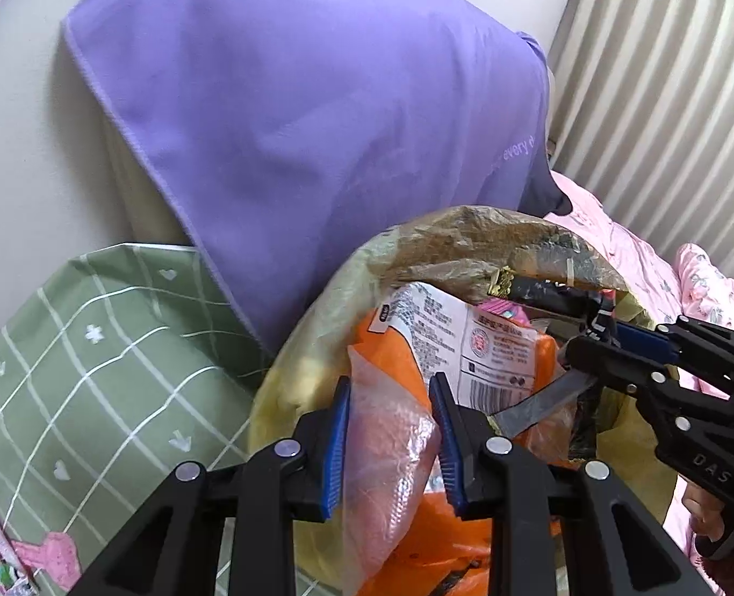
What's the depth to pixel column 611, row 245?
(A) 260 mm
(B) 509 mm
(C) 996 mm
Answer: C
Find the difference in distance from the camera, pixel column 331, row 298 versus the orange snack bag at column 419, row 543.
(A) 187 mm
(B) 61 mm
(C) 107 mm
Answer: B
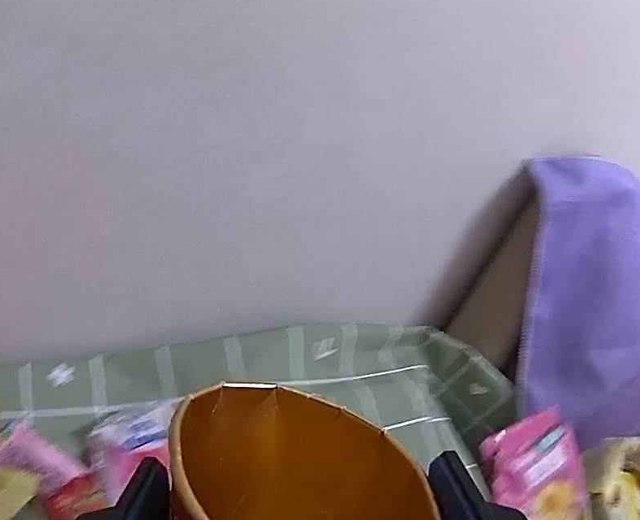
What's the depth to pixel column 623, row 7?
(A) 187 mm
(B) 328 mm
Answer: B
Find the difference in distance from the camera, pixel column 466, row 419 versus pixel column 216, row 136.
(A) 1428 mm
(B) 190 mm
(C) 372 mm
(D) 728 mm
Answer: B
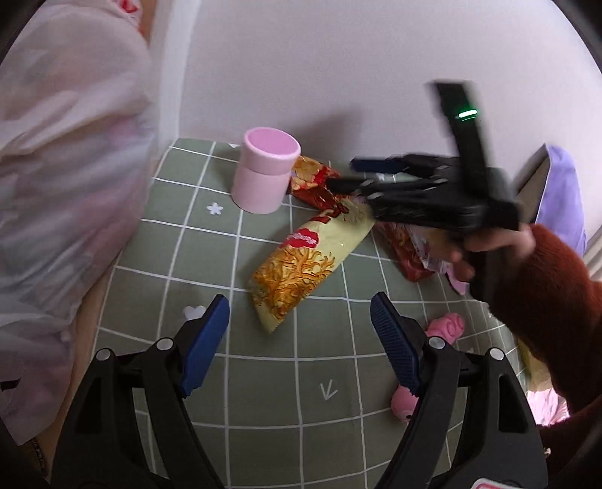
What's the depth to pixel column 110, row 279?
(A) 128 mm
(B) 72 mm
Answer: A
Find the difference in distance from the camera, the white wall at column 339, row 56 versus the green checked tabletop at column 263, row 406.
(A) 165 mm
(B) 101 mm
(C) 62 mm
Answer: C
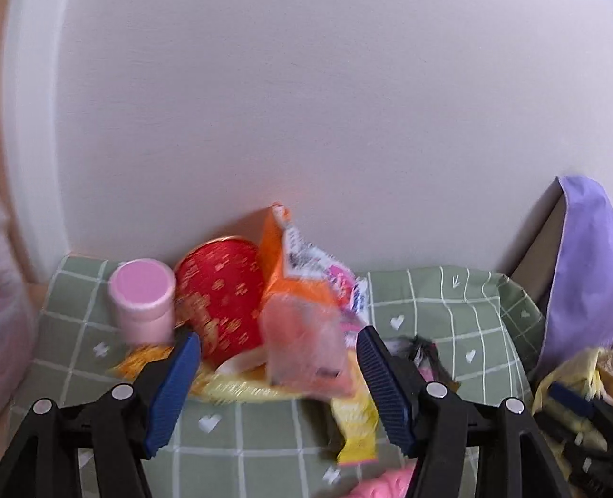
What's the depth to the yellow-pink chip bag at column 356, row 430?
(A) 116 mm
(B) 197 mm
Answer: B
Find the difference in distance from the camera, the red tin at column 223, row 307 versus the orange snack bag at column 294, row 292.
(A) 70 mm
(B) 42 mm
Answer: B
